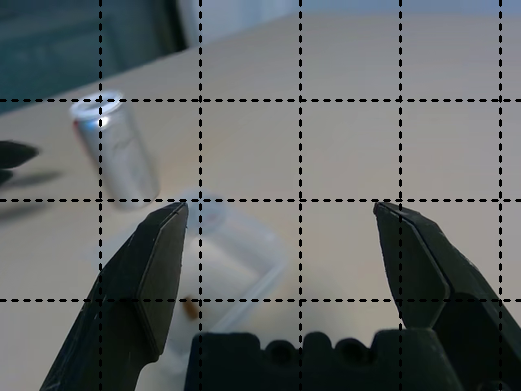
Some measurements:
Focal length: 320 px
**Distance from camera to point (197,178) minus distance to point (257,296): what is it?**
5.7 inches

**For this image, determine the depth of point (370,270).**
9.6 inches

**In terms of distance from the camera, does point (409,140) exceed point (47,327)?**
yes

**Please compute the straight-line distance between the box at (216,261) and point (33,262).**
7.0 inches

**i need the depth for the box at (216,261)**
10.7 inches

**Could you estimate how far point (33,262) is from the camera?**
11.9 inches

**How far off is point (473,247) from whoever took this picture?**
9.8 inches

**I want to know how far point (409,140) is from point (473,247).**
7.1 inches

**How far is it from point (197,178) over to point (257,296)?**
7.4 inches

